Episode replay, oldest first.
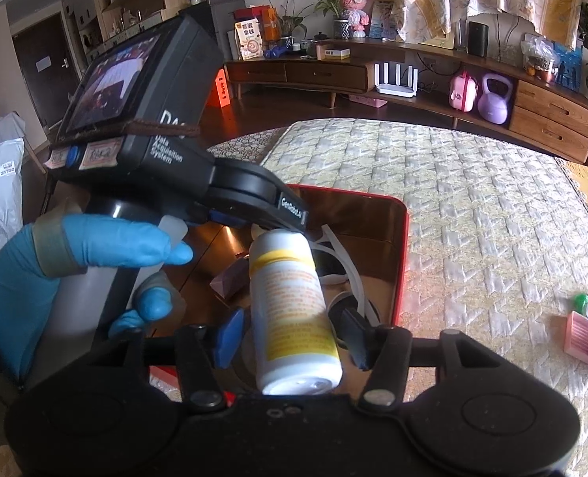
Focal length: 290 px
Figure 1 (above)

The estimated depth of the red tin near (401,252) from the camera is 19.6 cm.
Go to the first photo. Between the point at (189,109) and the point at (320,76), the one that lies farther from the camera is the point at (320,76).
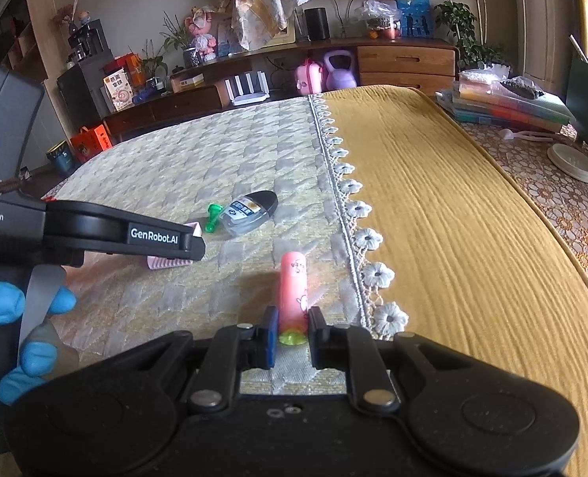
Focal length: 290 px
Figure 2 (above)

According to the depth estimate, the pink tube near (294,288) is 15.0 cm from the camera.
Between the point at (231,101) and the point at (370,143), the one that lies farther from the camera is the point at (231,101).
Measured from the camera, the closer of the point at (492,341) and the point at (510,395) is the point at (510,395).
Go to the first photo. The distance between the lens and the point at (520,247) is 25.1 cm.
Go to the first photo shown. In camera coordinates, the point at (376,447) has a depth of 4.1 cm.
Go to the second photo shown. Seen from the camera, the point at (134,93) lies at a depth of 190.3 cm.
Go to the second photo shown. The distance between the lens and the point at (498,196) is 22.3 cm.
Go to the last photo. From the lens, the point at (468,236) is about 19.6 cm away.
